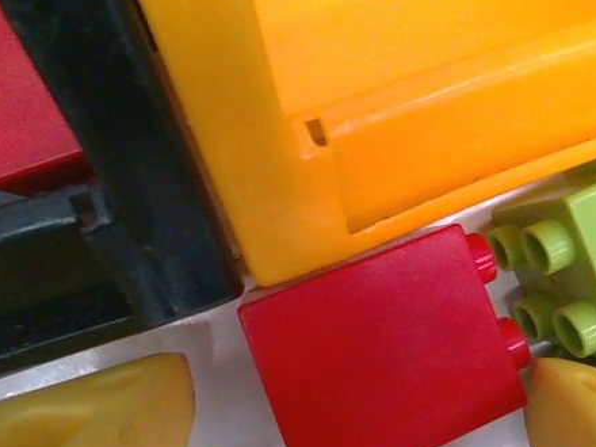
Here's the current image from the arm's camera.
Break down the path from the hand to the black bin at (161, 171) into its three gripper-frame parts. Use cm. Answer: 2.3 cm to the left, then 4.7 cm up, then 1.4 cm back
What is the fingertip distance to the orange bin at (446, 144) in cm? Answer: around 4.6 cm
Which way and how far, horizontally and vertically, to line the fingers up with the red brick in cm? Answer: 0.4 cm to the right, then 1.2 cm up
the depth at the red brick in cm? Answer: around 8.3 cm
